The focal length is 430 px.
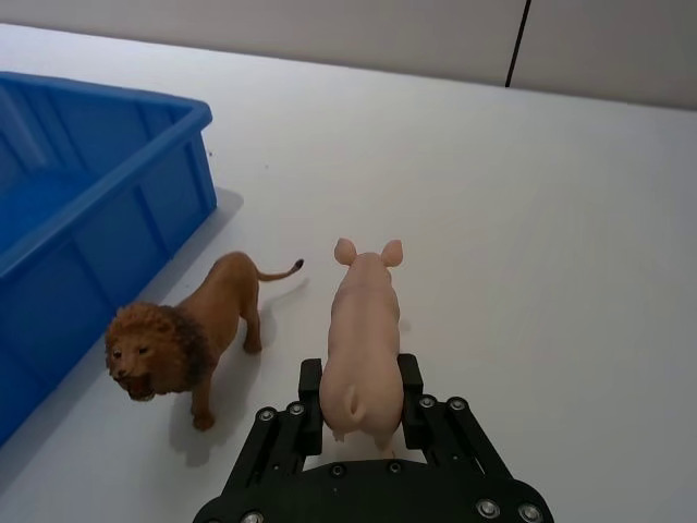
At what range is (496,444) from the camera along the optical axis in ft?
0.61

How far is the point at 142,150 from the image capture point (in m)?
0.22

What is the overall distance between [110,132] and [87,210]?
13.2 cm

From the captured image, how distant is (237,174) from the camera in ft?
1.11

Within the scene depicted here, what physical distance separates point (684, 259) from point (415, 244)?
0.17 metres

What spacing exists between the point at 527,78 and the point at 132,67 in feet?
1.44

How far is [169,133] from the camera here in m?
0.24

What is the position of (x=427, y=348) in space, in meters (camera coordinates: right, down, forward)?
(0.042, 0.044, 0.221)

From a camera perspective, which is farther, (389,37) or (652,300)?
(389,37)

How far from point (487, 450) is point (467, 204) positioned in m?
0.21

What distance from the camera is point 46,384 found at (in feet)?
0.65

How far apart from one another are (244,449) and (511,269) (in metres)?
0.19

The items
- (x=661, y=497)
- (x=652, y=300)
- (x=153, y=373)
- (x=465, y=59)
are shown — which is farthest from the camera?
(x=465, y=59)

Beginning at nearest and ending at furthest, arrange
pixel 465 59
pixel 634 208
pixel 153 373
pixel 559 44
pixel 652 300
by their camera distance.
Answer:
1. pixel 153 373
2. pixel 652 300
3. pixel 634 208
4. pixel 559 44
5. pixel 465 59

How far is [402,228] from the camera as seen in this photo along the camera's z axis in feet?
0.94

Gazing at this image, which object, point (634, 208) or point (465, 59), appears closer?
point (634, 208)

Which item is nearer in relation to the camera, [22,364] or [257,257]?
[22,364]

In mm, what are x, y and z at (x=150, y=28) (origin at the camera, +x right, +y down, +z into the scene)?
(-253, -301, 548)

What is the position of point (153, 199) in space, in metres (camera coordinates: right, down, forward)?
(-0.107, -0.034, 0.237)

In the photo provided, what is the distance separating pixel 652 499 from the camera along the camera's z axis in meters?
0.17

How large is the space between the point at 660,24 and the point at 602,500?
1.321 feet

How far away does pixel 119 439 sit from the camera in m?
0.19

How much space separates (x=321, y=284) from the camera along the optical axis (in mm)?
253
